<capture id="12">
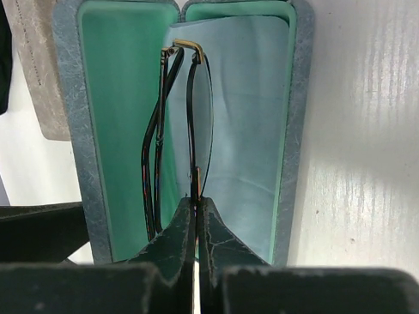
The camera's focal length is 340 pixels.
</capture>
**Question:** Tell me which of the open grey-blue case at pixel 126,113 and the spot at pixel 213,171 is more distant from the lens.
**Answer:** The spot at pixel 213,171 is further.

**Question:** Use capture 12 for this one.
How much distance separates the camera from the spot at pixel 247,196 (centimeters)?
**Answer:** 19.6 cm, roughly.

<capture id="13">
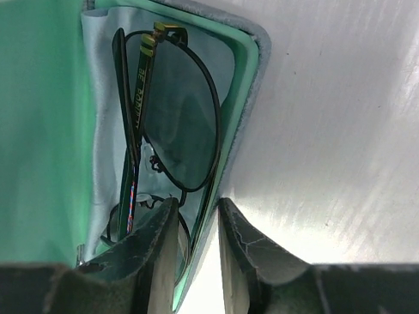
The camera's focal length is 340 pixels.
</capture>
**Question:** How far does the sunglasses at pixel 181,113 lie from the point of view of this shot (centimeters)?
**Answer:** 13.9 cm, roughly.

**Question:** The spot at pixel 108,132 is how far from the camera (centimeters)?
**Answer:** Its depth is about 14.1 cm.

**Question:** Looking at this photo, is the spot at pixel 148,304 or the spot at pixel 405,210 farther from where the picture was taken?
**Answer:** That's the spot at pixel 405,210.

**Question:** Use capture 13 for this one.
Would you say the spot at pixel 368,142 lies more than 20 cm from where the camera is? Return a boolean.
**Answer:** false

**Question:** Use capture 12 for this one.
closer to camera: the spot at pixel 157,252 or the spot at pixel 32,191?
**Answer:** Closer: the spot at pixel 157,252

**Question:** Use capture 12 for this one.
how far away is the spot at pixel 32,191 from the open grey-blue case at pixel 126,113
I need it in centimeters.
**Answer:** Straight line: 43.2 cm.

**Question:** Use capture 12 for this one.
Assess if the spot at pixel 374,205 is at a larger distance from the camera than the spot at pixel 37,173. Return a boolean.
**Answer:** false

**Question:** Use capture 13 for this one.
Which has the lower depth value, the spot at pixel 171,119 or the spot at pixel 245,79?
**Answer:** The spot at pixel 245,79, by the look of it.

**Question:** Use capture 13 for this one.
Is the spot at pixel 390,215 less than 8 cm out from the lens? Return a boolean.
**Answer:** false

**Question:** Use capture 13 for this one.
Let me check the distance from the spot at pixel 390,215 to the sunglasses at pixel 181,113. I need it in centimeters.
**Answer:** About 9.2 cm, straight-line.

